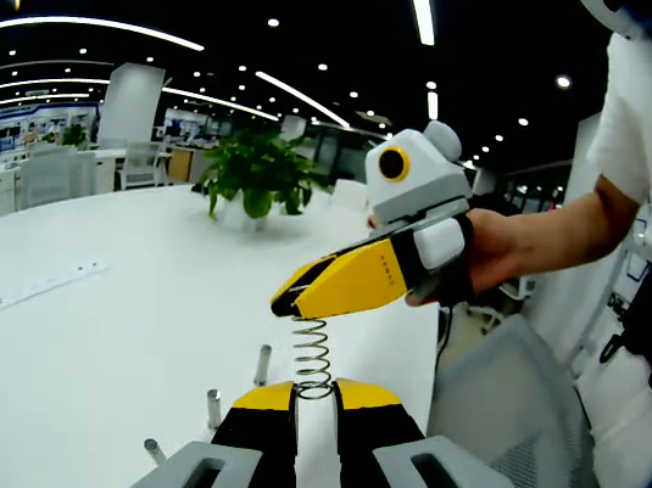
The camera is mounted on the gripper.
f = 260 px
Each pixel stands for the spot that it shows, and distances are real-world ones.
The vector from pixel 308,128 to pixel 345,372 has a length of 592.4 cm.
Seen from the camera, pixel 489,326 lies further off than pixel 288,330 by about 179.5 cm.
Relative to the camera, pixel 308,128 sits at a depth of 550.5 cm.
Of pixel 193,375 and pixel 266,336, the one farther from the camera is pixel 266,336.
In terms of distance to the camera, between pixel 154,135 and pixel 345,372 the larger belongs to pixel 154,135.
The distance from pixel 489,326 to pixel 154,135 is 694.2 cm.
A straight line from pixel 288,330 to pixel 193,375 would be 16.7 cm long.
